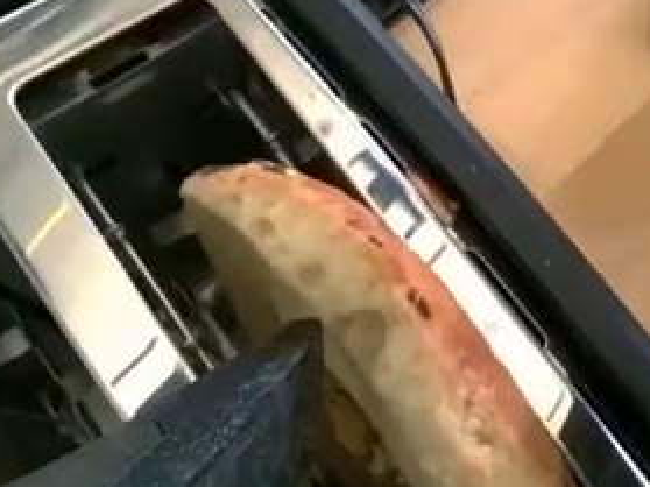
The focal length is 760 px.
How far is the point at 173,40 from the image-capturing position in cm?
12.8

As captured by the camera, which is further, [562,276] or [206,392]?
[562,276]

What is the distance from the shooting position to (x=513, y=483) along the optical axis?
0.104 m

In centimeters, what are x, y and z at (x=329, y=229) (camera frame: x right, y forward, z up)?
(0.1, 11.3, 0.2)

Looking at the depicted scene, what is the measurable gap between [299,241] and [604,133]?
24.1 cm

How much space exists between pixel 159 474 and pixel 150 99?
0.263 ft

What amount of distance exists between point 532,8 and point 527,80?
3.7 centimetres

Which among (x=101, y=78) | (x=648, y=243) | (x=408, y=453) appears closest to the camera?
(x=408, y=453)

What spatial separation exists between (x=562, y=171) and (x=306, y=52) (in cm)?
20.7

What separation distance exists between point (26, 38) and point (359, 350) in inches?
2.90

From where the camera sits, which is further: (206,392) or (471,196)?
(471,196)

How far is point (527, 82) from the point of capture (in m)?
0.321

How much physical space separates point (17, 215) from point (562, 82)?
260 millimetres

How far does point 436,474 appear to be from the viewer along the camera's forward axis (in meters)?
0.104

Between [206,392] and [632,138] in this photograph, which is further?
[632,138]

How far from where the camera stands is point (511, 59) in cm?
32.4

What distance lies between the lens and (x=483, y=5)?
331 mm

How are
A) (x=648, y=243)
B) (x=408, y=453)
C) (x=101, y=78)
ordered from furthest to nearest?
(x=648, y=243), (x=101, y=78), (x=408, y=453)

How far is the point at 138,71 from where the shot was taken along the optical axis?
0.421 feet

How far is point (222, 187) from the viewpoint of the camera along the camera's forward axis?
12.1 cm

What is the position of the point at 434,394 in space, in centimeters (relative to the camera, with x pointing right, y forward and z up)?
(1.6, 10.6, -2.1)

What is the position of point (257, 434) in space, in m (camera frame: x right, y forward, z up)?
(-0.007, 0.079, -0.019)

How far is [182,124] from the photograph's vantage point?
0.136 m
